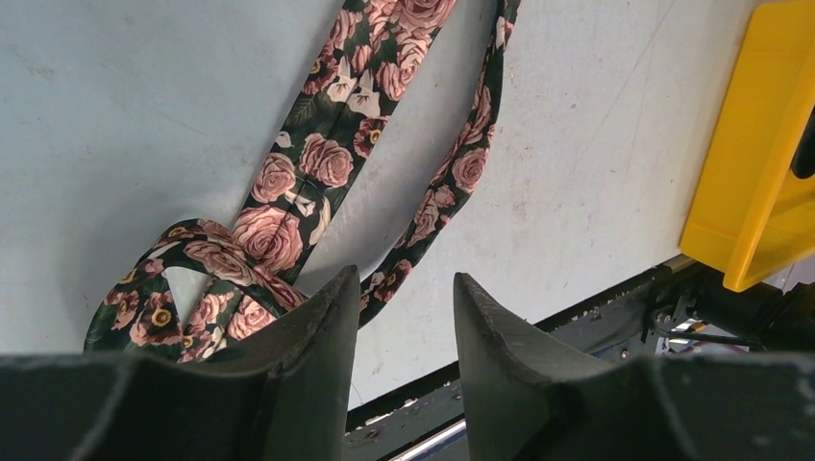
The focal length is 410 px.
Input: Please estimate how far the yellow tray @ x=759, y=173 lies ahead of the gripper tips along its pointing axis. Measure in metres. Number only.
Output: 0.167
